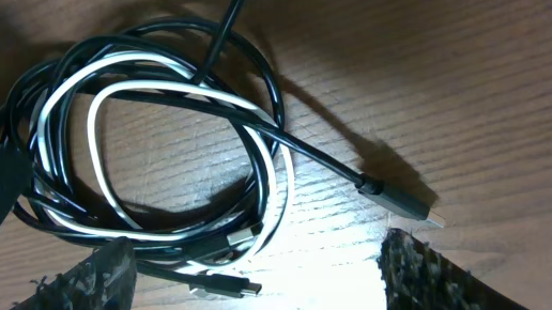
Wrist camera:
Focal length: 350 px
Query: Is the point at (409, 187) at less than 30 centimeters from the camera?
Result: Yes.
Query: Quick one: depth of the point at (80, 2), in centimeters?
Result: Its depth is about 14.5 centimeters.
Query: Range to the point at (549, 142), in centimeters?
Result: Somewhere near 15.5 centimeters.
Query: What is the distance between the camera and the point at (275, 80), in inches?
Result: It's roughly 5.7 inches from the lens.
